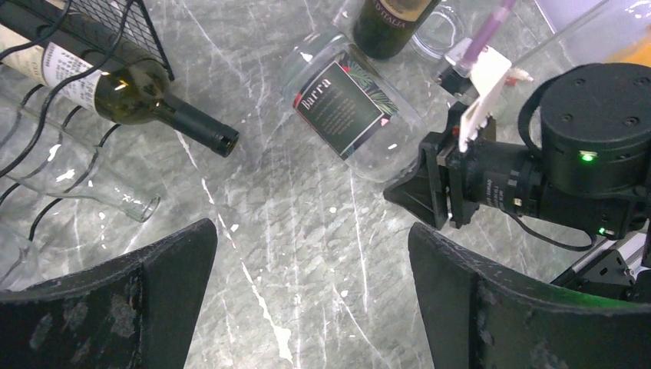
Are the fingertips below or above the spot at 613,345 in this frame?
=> above
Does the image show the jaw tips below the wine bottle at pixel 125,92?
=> yes
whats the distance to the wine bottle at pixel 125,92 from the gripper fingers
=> about 24.3 centimeters
